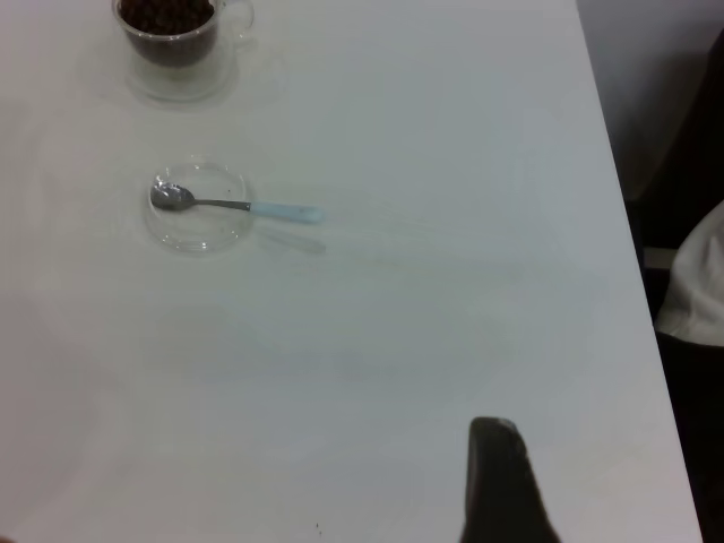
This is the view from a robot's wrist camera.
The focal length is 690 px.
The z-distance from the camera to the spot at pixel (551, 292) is 54.2 cm.
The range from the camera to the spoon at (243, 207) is 55.9 cm.
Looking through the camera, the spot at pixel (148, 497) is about 44.0 cm away.
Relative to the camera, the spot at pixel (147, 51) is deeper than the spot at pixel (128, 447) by 11.2 cm.
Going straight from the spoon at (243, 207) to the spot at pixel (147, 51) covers 15.1 cm.
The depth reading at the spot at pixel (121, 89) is 61.1 cm.
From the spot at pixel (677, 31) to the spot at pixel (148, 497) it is 81.7 cm.
